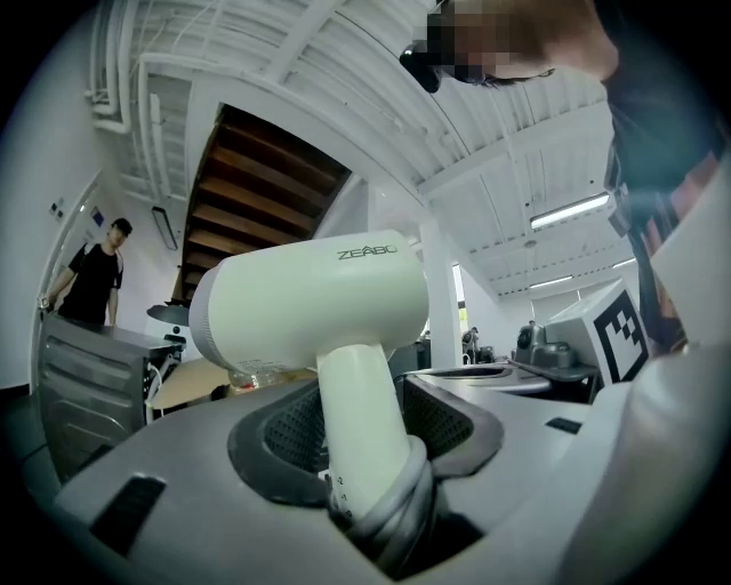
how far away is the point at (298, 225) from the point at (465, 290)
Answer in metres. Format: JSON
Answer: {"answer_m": 6.04}
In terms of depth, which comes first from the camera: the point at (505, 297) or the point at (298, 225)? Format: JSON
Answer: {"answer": "point at (298, 225)"}
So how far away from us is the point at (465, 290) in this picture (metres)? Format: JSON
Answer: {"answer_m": 5.81}
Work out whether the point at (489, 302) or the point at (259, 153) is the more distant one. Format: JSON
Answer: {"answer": "point at (489, 302)"}
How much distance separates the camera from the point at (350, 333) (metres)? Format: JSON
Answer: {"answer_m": 0.08}
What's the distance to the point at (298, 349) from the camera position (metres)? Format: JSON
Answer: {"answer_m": 0.08}
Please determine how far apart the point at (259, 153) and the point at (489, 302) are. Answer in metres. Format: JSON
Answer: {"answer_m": 6.65}
